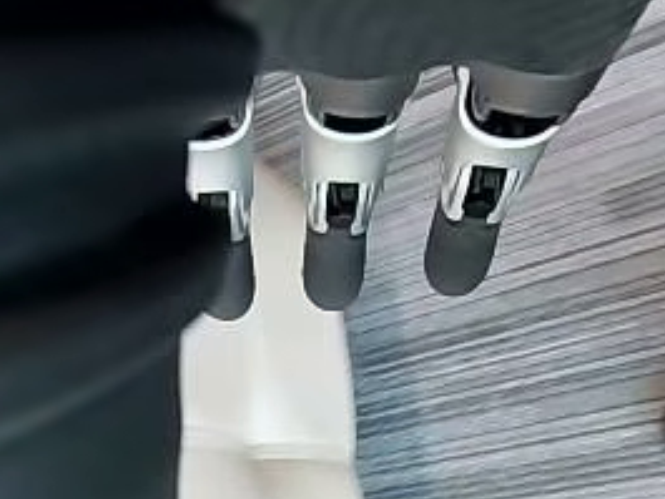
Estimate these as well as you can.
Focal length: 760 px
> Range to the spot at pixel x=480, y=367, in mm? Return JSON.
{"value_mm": 620}
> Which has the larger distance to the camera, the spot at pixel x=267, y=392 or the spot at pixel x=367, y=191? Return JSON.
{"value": "spot at pixel x=267, y=392"}
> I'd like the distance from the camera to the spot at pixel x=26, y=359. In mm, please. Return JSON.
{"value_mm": 51}
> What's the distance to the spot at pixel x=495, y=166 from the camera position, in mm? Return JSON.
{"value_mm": 147}
